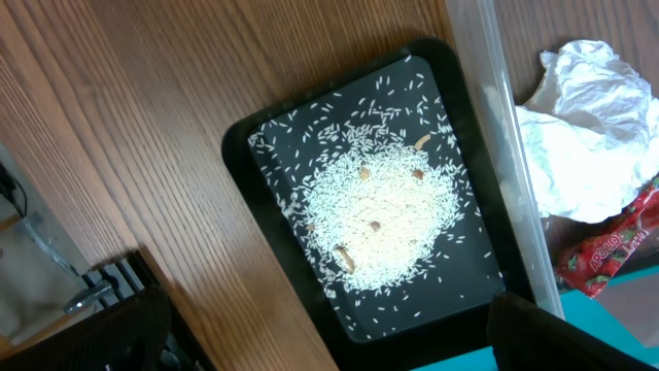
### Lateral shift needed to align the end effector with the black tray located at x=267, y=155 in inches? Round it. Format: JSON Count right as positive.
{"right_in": -2}

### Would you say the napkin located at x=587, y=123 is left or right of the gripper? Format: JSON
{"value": "right"}

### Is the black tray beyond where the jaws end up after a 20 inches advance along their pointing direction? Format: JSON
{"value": false}

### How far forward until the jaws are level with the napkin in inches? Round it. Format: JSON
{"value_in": 6}

